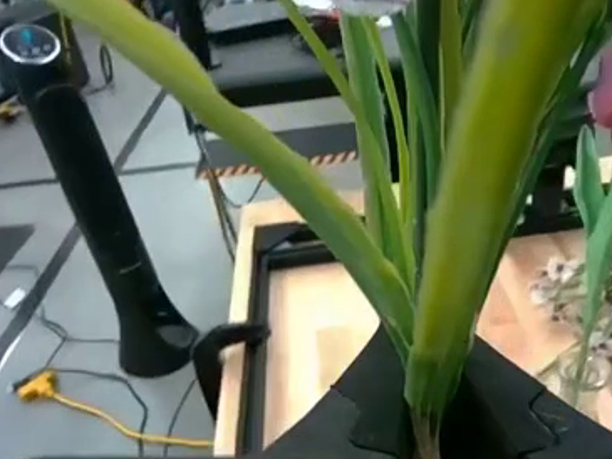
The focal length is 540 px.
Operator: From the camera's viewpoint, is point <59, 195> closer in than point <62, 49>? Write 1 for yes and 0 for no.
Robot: 0
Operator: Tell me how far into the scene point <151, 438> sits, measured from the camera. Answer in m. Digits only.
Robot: 1.53
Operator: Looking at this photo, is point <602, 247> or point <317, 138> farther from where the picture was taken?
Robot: point <317, 138>
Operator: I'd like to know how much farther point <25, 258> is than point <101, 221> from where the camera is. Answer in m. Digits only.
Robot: 0.93
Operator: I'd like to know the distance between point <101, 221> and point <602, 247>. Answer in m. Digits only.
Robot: 1.40
